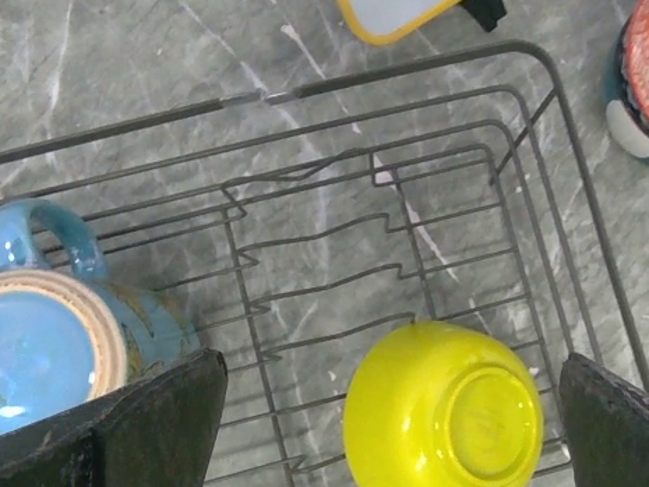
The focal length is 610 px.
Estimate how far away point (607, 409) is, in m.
0.111
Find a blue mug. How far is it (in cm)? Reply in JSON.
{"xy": [48, 336], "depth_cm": 24.8}
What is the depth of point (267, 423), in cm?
38.2
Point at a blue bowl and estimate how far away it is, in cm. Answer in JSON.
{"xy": [631, 133], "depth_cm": 36.4}
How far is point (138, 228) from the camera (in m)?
0.373
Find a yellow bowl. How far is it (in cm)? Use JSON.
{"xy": [443, 420], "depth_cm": 28.0}
